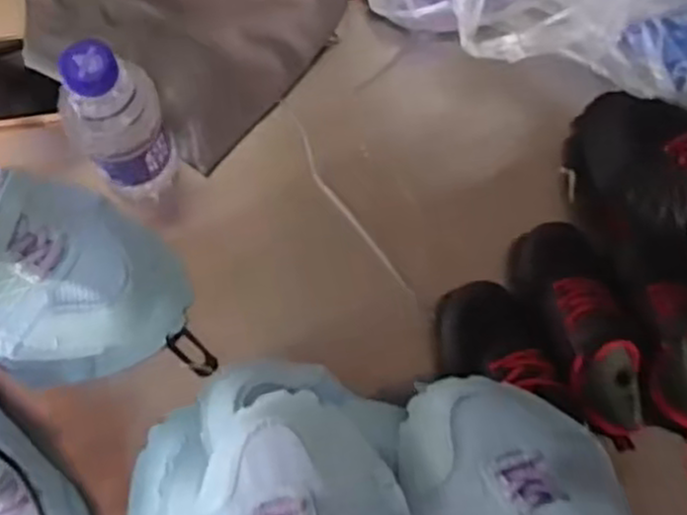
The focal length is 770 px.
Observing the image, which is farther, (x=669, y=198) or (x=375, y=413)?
(x=669, y=198)

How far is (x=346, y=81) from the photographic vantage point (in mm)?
641

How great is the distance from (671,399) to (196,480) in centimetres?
34.3

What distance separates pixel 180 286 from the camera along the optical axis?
592mm

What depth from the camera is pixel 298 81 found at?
643 mm

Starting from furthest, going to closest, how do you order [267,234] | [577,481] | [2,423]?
1. [267,234]
2. [2,423]
3. [577,481]

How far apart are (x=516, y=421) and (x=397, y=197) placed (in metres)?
0.212

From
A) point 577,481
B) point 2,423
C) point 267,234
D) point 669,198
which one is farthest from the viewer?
point 267,234

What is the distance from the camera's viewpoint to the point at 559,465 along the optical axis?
1.617 ft

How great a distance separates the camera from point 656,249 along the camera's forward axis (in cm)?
60.4

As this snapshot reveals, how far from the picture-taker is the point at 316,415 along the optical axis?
504 mm

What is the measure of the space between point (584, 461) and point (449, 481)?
0.280 ft

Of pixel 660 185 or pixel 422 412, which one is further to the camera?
pixel 660 185

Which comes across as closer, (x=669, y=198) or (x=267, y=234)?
(x=669, y=198)

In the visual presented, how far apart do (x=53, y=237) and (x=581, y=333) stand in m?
0.389

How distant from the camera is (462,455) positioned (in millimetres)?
495

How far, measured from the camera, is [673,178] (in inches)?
23.82

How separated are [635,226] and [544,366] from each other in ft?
0.437

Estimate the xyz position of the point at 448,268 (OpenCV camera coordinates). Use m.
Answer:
(0.085, 0.007, 0.657)

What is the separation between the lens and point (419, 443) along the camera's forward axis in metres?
0.509

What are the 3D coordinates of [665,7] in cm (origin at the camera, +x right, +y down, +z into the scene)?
(24.8, -19.6, 60.6)

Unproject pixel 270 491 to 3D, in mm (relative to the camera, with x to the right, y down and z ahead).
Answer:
(-46, 140, 484)

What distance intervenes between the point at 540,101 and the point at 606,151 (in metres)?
0.126
